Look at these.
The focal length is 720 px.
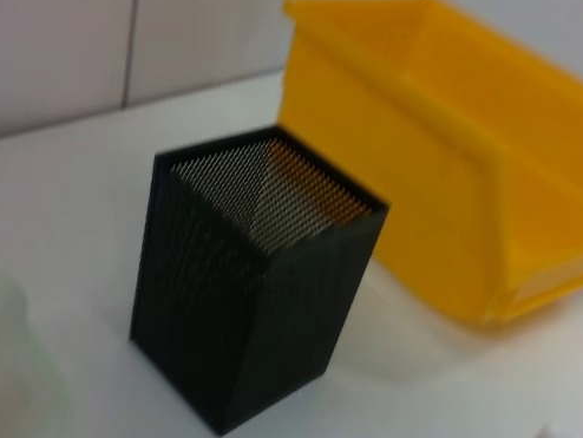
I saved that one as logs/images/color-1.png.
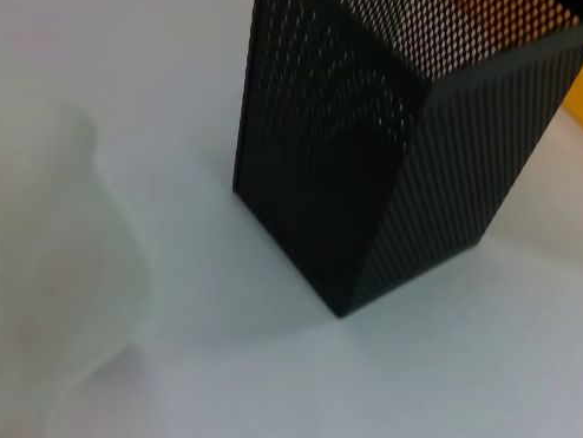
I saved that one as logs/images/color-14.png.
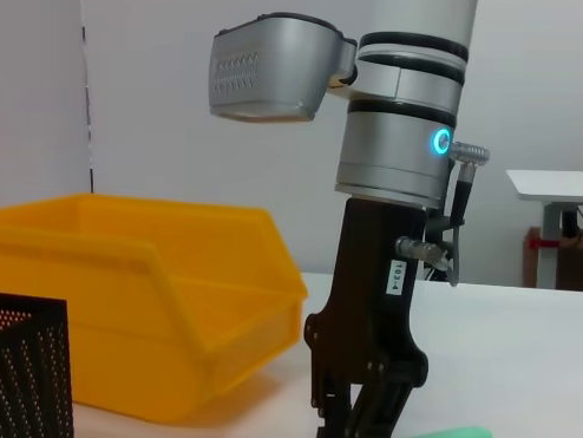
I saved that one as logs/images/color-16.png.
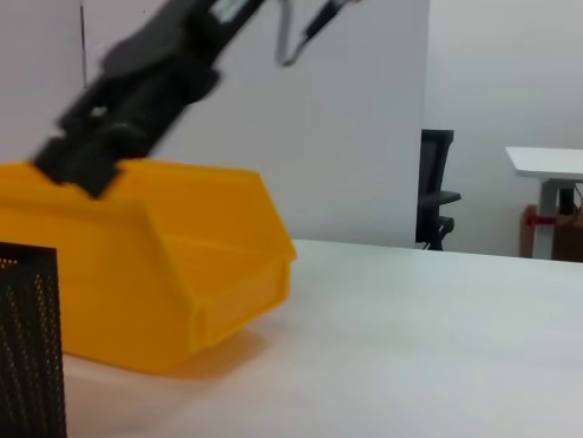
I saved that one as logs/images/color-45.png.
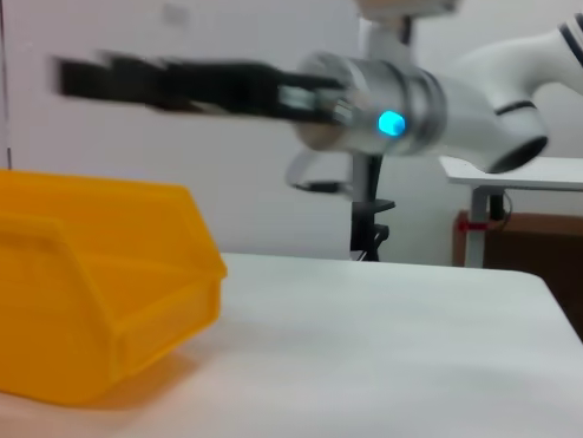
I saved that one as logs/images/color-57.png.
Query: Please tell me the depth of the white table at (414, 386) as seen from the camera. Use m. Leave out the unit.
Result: 0.480
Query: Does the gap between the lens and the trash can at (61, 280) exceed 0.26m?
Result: yep
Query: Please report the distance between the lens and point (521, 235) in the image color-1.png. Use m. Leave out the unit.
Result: 0.489
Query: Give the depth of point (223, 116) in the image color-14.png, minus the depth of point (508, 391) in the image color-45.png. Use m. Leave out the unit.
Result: -0.151
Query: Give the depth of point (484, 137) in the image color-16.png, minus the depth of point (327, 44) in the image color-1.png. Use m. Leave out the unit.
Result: 2.378
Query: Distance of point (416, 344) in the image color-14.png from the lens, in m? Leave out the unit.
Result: 0.250
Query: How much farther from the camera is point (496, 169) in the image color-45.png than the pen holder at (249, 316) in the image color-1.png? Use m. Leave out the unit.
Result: 2.570
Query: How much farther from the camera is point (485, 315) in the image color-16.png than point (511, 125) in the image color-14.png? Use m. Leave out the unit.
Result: 0.455
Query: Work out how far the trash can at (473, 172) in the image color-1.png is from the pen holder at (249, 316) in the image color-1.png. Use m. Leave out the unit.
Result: 0.154
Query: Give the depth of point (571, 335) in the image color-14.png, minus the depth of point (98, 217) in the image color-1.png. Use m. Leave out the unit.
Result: -0.153
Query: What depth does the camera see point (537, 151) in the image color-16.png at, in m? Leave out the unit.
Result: 2.779
